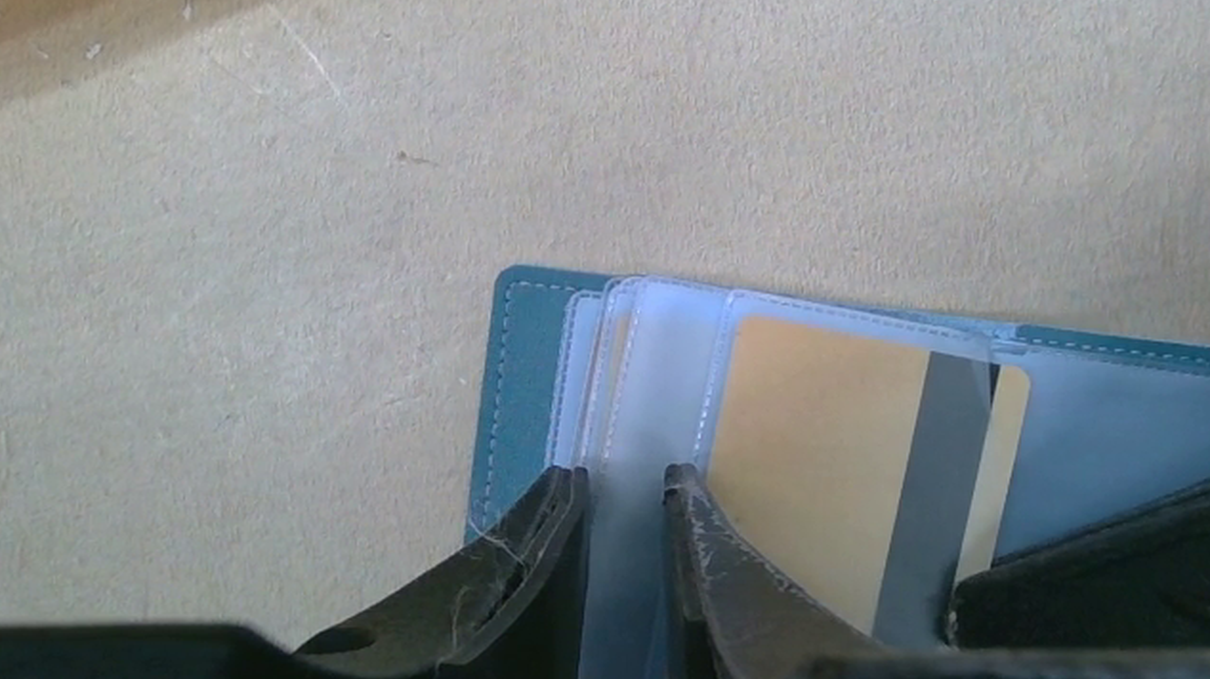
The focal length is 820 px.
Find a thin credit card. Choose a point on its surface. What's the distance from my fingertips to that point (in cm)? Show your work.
Where the fingertips would meet: pixel (624, 486), depth ≈ 14.8 cm
Thin credit card: pixel (865, 443), depth ≈ 15.3 cm
Ahead = object depth - fingertip depth = 15.3 - 14.8 = 0.5 cm
Right of the fingertips ≈ 4.5 cm
Down from the fingertips ≈ -0.7 cm
Straight-line distance = √(ahead² + right² + down²) = √(0.5² + 4.5² + (-0.7)²) = 4.6 cm
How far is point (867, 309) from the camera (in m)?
0.161
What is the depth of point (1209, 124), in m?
0.161
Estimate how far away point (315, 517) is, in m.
0.162
